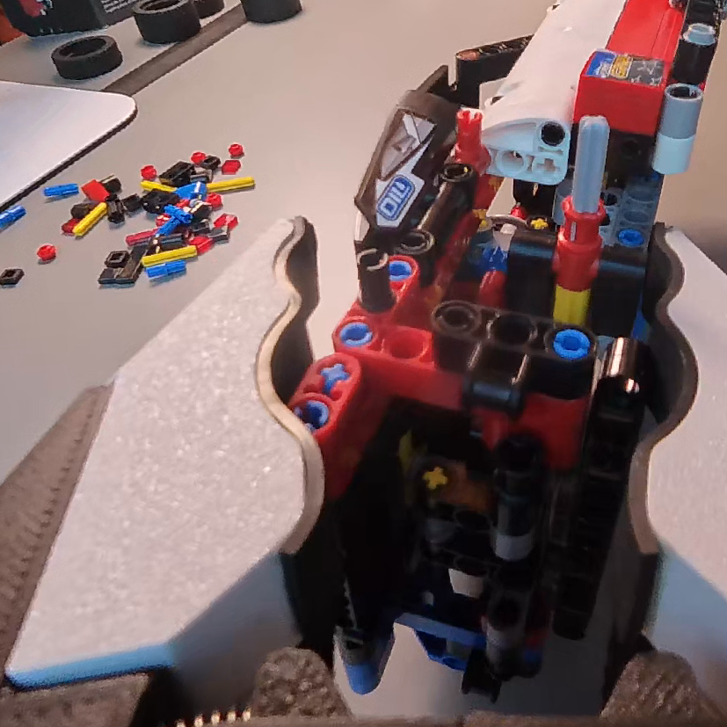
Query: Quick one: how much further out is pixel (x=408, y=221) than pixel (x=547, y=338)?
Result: 2.6 cm.
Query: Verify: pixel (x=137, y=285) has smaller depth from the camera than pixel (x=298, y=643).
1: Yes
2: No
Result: 2: No
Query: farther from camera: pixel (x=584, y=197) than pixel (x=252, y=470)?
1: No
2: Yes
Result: 2: Yes
